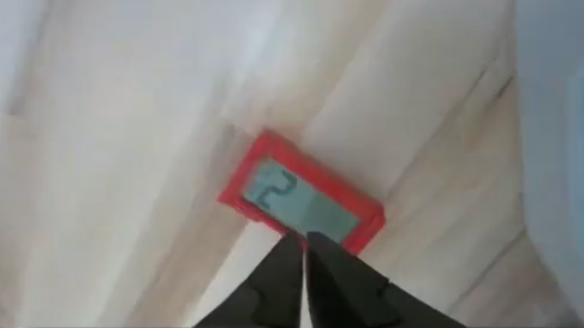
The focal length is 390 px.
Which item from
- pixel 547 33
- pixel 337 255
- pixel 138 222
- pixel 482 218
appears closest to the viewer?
pixel 337 255

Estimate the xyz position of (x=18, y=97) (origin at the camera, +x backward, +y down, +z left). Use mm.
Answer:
(-178, -32, 130)

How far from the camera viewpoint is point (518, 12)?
0.141 m

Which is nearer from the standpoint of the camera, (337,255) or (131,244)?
(337,255)

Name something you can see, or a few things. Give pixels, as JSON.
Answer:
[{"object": "pale grey-green window", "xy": [302, 202]}]

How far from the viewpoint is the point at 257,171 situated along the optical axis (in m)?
0.165

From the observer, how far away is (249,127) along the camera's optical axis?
0.545 ft

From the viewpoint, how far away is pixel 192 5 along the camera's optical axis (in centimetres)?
15.6

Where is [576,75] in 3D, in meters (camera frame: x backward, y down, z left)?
(-0.142, -0.031, -0.099)

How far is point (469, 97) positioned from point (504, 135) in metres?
0.020

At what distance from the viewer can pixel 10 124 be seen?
182 millimetres

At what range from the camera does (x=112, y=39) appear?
164 millimetres

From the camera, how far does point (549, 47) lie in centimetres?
14.2

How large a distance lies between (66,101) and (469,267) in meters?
0.194

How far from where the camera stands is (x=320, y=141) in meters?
0.163

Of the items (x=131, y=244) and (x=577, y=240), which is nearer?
(x=577, y=240)

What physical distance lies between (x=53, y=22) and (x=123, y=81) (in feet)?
0.130

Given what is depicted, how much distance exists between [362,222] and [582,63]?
95 millimetres
